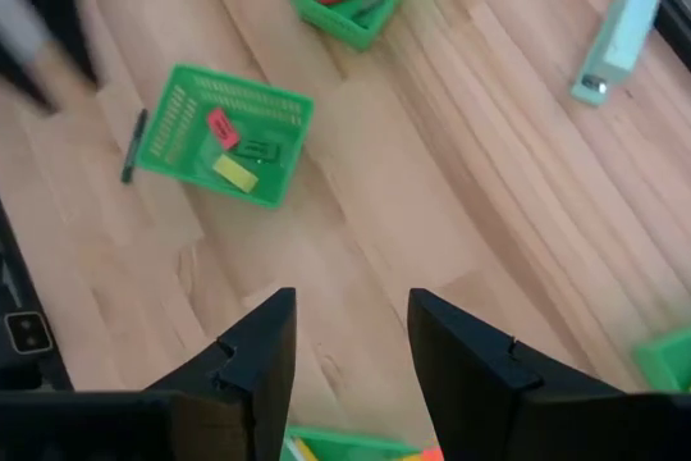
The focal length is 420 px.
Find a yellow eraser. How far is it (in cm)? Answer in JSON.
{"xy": [228, 168], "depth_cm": 44.4}
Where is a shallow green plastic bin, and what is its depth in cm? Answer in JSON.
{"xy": [268, 113], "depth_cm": 44.1}
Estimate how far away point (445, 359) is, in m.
0.082
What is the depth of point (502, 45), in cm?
44.9
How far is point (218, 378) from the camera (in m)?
0.061
